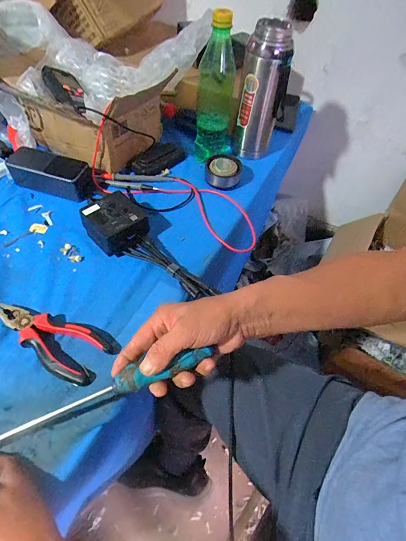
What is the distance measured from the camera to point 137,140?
0.56m

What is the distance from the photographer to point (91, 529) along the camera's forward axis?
30.74 inches

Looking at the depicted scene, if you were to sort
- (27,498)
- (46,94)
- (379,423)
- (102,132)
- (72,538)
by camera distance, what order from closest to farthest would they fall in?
(27,498) < (379,423) < (102,132) < (46,94) < (72,538)

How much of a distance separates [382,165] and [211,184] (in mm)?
574

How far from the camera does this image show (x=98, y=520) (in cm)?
79.2

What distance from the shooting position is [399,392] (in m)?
0.80

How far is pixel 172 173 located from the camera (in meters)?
0.60

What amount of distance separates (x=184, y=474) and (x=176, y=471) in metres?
0.02

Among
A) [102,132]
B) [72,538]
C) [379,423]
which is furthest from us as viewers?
[72,538]

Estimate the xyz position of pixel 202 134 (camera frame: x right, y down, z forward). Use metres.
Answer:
(-0.001, -0.256, 0.597)

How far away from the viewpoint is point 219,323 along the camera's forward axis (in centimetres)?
30.7

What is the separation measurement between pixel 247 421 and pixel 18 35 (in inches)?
31.79

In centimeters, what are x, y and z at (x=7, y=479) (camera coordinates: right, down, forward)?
(-17.9, 19.2, 29.0)

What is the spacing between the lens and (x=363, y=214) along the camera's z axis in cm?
103.4

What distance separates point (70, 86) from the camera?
1.863 feet

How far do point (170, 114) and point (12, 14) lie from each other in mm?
351

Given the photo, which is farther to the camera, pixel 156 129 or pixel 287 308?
pixel 156 129

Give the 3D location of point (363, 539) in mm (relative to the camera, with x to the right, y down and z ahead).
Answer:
(148, 249, 293)

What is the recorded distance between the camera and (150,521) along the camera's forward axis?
80.1 cm

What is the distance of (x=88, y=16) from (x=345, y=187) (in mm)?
774

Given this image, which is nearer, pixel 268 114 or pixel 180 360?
pixel 180 360

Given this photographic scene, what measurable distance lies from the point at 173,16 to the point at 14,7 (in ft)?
1.27

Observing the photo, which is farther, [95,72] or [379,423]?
[95,72]
